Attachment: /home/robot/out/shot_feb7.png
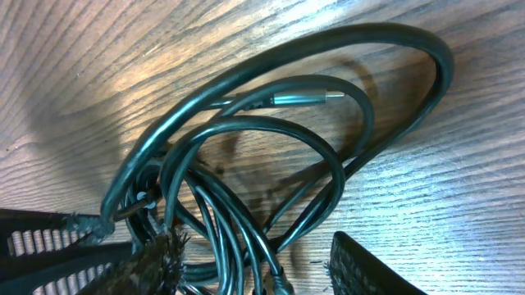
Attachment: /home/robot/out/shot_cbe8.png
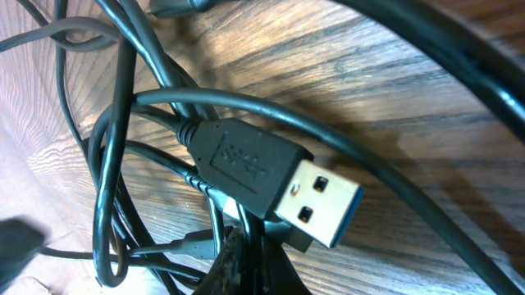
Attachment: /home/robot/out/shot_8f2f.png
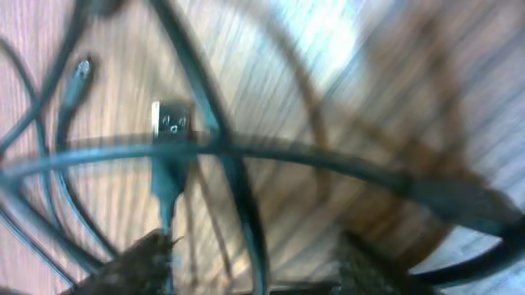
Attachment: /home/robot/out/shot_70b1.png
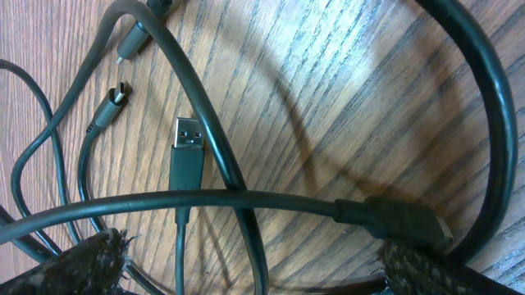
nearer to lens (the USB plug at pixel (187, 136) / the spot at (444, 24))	The spot at (444, 24)
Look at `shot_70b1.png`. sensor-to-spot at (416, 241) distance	8 centimeters
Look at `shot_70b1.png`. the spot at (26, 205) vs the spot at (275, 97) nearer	The spot at (275, 97)
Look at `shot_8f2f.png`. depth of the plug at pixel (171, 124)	11 centimeters
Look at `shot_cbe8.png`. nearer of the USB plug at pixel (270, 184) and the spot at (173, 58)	The USB plug at pixel (270, 184)
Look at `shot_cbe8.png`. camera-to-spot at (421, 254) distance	7 centimeters
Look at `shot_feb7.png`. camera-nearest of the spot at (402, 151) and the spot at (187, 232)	The spot at (402, 151)
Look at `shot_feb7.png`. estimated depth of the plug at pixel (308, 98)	10 centimeters
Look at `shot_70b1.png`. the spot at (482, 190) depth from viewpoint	8 centimeters
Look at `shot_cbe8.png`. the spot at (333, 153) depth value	7 centimeters
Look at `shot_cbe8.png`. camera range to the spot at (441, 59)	5 centimeters
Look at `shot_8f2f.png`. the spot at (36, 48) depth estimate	14 centimeters
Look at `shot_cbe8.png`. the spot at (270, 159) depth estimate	6 centimeters
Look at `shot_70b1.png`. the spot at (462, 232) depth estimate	9 centimeters
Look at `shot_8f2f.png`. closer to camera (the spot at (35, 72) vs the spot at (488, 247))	The spot at (488, 247)
